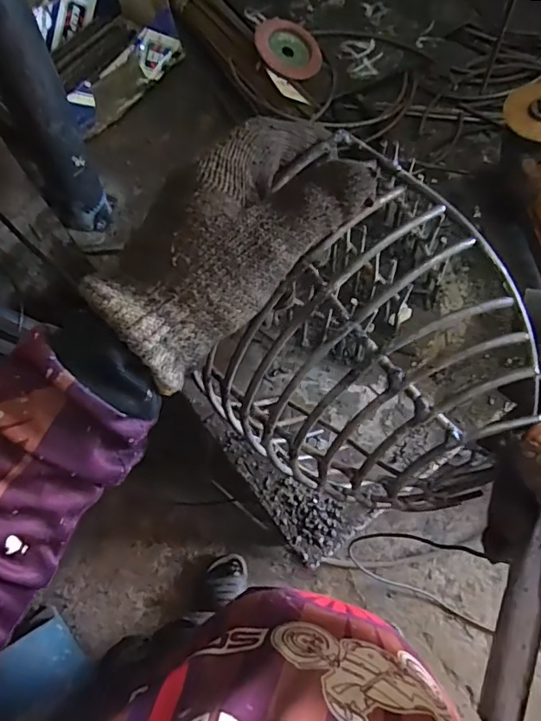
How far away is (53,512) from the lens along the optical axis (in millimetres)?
246

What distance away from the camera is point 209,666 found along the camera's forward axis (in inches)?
11.19

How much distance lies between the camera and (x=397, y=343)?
240mm

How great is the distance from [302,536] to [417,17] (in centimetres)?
65.0

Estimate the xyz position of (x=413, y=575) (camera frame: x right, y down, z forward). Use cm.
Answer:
(34.8, 52.3, 121.9)

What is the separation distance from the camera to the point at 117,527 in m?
1.321

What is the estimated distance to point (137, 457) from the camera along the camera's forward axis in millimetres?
278

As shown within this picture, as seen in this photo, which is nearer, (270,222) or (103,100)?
(270,222)

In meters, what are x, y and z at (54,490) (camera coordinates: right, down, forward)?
(-0.107, 0.064, 0.248)

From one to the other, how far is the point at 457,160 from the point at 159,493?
111.6cm

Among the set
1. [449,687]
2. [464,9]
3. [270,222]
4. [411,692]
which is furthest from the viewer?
[449,687]

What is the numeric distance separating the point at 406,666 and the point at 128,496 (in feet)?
3.738

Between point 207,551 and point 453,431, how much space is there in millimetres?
1104

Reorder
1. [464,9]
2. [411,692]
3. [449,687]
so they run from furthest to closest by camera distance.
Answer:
[449,687] → [464,9] → [411,692]

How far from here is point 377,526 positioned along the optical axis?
1.210 metres

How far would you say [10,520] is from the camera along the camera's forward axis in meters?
0.237

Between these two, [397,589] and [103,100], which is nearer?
[103,100]

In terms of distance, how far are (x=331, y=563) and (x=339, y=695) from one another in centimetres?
102.4

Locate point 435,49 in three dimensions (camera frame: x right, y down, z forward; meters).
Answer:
(0.205, -0.386, 0.622)

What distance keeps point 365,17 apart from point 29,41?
45.8 centimetres

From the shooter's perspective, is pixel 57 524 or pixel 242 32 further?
pixel 242 32

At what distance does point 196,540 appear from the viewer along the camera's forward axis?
1.311m

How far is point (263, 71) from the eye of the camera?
583 mm
